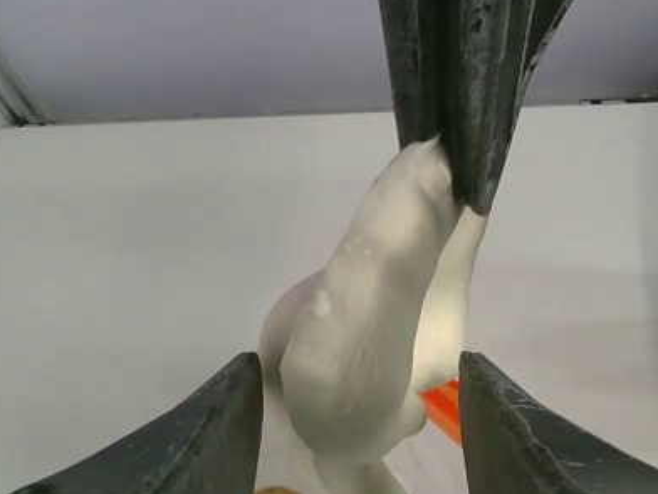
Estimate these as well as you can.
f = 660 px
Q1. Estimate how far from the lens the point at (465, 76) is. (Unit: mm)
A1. Roughly 104 millimeters

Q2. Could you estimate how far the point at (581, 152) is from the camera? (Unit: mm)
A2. Roughly 531 millimeters

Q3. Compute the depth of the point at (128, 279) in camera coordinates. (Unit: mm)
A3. Roughly 562 millimeters

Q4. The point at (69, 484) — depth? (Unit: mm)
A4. Roughly 78 millimeters

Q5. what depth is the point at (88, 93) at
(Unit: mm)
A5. Roughly 775 millimeters

